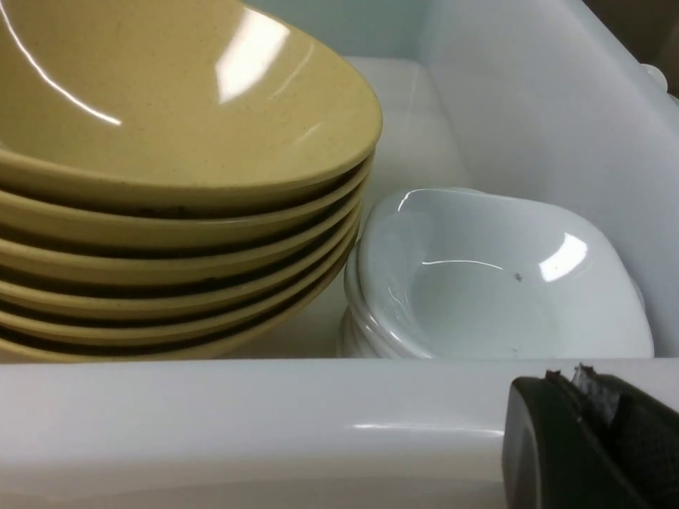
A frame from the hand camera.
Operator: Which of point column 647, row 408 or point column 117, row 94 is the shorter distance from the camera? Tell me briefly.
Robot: Should be point column 647, row 408.
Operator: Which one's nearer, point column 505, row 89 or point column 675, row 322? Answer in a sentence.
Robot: It looks like point column 675, row 322 is nearer.
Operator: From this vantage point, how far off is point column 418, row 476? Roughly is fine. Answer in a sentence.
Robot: The camera is 178 mm from point column 418, row 476.
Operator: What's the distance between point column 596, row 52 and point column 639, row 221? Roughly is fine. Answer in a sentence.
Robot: The distance is about 108 mm.
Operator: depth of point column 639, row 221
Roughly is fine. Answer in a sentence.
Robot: I'd estimate 325 mm.
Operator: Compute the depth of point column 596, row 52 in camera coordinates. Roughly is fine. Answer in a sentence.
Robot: That's 370 mm.
